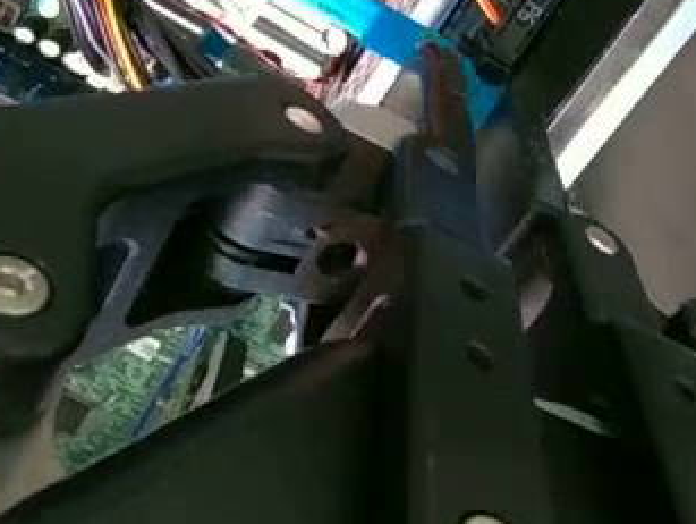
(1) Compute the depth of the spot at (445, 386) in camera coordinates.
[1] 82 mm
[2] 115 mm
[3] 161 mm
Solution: 1
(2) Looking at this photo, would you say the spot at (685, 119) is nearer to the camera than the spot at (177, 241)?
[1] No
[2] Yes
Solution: 1
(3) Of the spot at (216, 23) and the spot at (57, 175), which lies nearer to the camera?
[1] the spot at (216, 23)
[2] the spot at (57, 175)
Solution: 2
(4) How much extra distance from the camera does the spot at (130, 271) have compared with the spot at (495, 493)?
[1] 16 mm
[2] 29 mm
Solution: 2
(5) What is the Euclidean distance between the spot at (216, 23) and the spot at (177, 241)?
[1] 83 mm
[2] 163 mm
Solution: 2
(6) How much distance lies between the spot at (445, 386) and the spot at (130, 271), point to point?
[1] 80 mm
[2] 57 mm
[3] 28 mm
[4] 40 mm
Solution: 4
